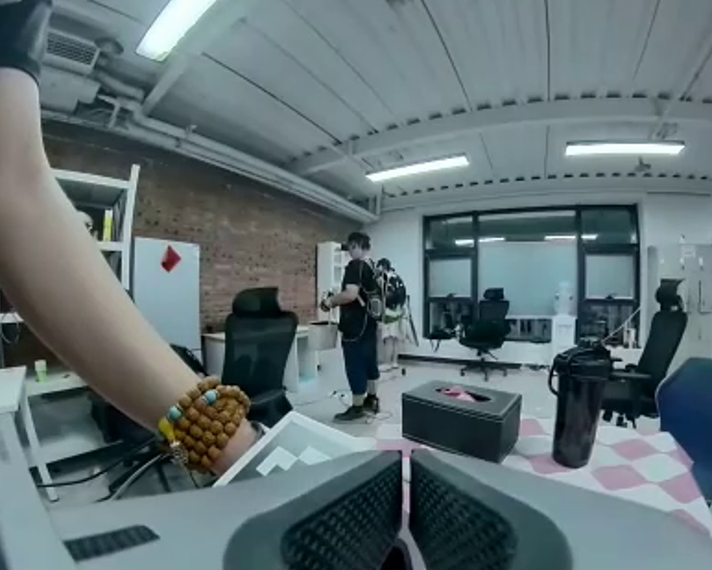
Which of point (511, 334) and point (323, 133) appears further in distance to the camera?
point (511, 334)

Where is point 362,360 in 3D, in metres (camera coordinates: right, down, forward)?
(0.043, 0.611, 2.215)

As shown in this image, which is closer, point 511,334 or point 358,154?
point 358,154

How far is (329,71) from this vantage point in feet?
6.935

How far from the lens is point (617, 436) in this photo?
35.8 centimetres

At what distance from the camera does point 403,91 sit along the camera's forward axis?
2.302 m

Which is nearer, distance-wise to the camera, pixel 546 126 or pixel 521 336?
pixel 546 126

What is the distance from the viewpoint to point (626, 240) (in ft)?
9.947

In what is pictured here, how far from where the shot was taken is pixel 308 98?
8.184ft

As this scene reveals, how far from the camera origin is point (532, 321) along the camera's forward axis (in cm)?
376.5

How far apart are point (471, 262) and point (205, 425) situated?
15.472ft

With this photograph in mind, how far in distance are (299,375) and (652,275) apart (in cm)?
492.6

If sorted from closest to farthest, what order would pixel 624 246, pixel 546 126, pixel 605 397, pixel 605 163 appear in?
pixel 605 397 < pixel 546 126 < pixel 605 163 < pixel 624 246

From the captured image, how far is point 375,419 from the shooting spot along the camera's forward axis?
2.312m

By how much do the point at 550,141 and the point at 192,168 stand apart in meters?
4.010

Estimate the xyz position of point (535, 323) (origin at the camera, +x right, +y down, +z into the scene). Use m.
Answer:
(2.768, 0.567, 3.723)

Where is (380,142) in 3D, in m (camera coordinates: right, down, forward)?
(0.238, -1.594, 2.991)

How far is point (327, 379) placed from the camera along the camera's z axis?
3.613 m

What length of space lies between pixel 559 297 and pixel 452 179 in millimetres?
2442

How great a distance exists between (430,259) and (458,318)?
1154 mm

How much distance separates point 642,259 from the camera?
279.3 centimetres

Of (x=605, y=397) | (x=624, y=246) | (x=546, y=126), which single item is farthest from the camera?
(x=624, y=246)

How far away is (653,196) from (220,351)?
5.909 meters
